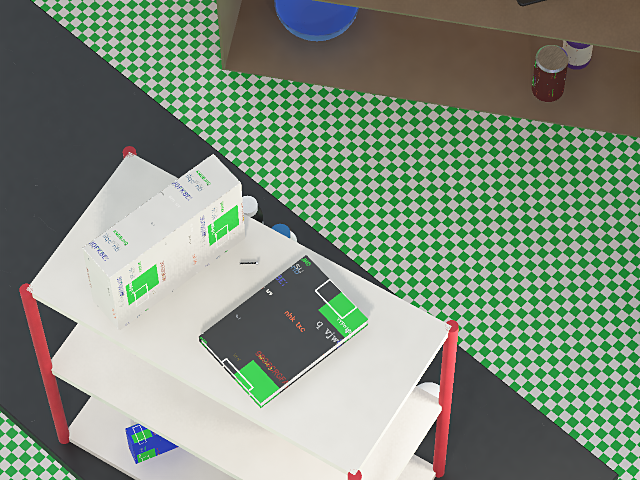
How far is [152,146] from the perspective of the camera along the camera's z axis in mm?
3790

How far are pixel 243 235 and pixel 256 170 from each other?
1.713m

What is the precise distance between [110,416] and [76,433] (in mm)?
56

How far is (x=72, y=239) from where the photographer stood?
3.162m

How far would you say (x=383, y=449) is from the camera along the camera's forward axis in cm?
327.5

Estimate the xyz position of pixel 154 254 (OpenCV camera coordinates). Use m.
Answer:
(-0.206, 0.018, 3.006)

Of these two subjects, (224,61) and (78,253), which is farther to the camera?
(224,61)

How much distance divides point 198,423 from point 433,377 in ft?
1.493

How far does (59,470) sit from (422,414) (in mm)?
1421

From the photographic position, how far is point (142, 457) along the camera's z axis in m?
3.513

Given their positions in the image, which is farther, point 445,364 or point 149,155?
point 149,155

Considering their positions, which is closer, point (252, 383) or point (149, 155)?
point (252, 383)

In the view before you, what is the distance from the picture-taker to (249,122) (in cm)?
491.0

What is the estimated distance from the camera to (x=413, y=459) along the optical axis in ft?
11.561

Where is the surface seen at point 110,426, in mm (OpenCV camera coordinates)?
(-308, 274, 3552)

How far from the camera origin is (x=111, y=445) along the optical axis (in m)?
3.538

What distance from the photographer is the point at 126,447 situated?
353.6 centimetres
